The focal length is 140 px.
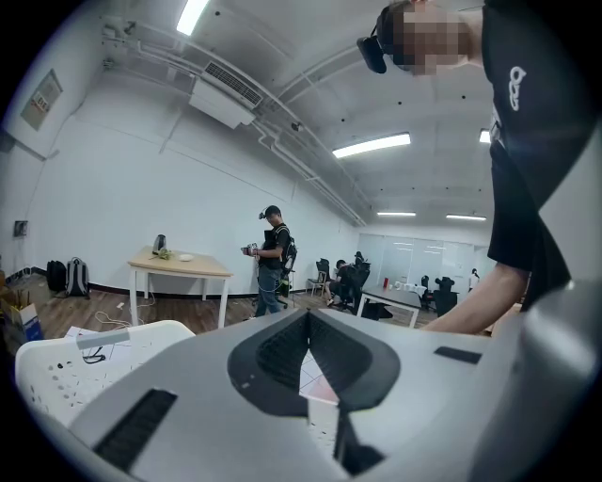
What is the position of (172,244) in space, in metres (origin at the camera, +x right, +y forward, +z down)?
(-1.878, 1.617, 0.054)

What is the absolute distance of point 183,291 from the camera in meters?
1.731

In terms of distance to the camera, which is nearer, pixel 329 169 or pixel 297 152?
pixel 297 152

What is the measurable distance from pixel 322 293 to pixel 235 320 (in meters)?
2.546

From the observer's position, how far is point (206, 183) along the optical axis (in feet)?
6.152

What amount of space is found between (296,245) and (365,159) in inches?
109.47

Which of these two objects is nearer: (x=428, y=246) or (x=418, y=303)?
(x=418, y=303)

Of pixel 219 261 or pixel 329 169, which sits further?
pixel 329 169

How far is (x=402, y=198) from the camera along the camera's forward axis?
444.6 centimetres

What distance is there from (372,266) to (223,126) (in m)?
5.989

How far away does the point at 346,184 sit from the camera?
4458 millimetres

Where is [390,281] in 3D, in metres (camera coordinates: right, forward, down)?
(3.126, 4.541, 1.453)

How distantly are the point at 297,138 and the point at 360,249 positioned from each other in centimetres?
464.8

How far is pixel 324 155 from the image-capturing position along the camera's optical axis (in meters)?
3.271

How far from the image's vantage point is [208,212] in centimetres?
196.5

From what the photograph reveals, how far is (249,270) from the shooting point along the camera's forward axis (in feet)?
8.511

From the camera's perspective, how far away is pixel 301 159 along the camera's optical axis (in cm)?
285.4
